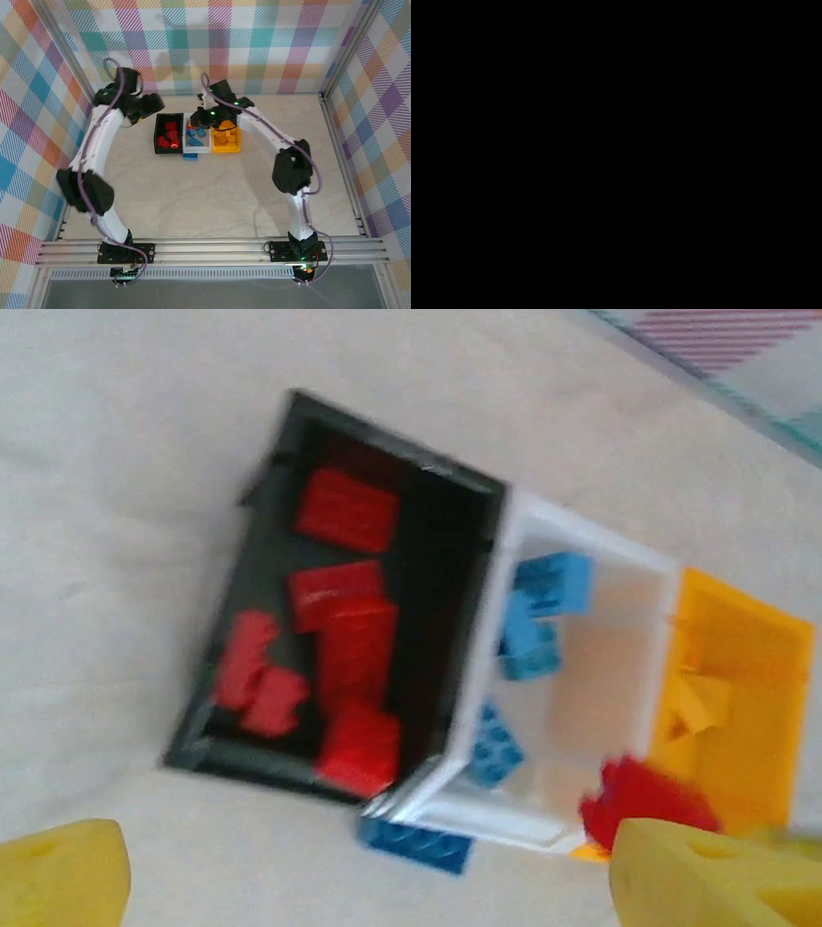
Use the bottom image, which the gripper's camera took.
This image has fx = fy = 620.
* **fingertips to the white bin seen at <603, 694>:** 31.0 cm
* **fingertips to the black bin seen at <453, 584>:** 24.1 cm
